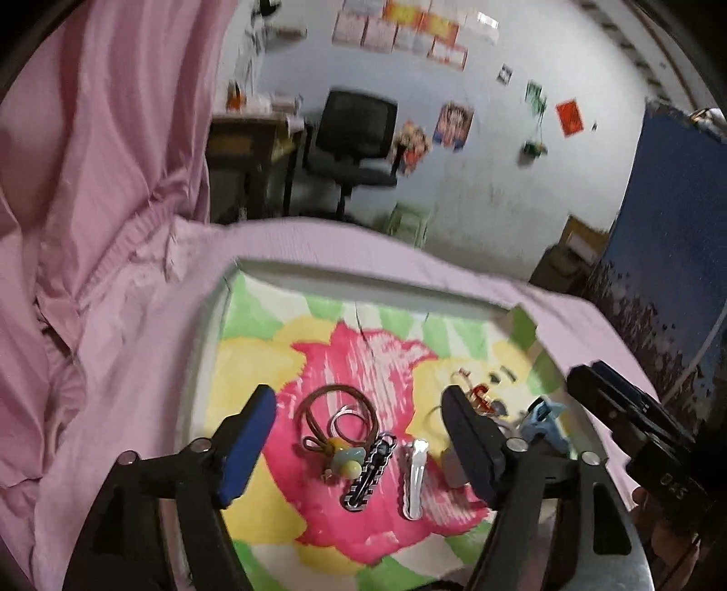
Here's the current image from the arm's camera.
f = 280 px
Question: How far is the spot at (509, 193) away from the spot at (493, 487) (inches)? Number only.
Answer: 98.8

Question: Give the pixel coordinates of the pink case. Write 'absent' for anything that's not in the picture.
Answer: absent

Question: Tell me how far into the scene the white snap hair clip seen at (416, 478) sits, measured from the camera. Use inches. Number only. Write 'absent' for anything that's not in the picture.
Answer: 6.0

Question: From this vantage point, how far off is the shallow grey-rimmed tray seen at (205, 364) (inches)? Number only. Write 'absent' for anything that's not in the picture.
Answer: 6.2

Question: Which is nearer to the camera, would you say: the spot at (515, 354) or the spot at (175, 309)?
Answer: spot at (175, 309)

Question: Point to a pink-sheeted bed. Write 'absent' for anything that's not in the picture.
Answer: (136, 364)

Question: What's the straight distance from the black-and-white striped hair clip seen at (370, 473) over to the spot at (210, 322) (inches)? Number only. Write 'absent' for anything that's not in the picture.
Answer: 5.8

